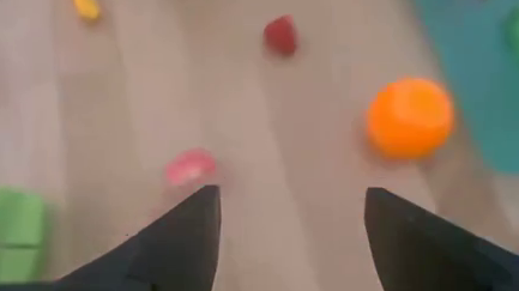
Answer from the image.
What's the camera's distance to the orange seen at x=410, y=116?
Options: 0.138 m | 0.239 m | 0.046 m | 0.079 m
0.239 m

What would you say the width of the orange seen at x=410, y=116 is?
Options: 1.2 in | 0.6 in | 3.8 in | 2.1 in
2.1 in

